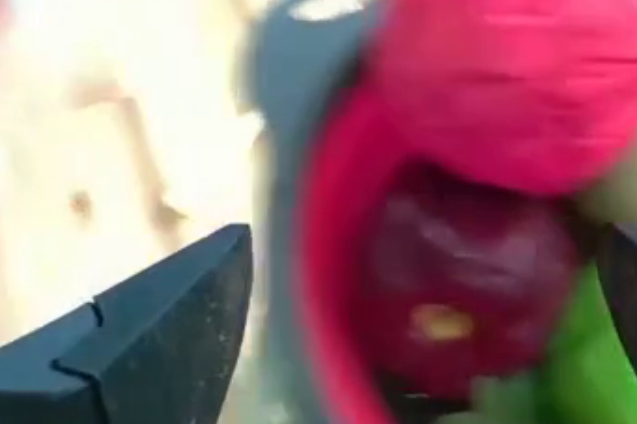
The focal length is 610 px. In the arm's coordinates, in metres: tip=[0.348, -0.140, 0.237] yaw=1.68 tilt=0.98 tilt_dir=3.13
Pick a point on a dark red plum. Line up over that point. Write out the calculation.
Dark red plum: pixel (464, 268)
Going straight down, the gripper lands at: (377, 364)
Offset right in the image ~ 0.017 m
Offset up in the image ~ 0.016 m
Image right, in the arm's axes = (cos(yaw), sin(yaw)) = (cos(1.68), sin(1.68)) = (-0.109, 0.994)
Image up, in the arm's axes = (-sin(yaw), cos(yaw)) = (-0.994, -0.109)
Move = offset right * image right + offset up * image up = 0.017 * (-0.109, 0.994) + 0.016 * (-0.994, -0.109) = (-0.018, 0.015) m
Target = tip + move = (0.348, -0.140) + (-0.018, 0.015) = (0.330, -0.125) m
Distance to move = sqrt((-0.018)**2 + 0.015**2) = 0.023 m
Lined up before the move (within 0.02 m)? 0.023 >= 0.02, so no
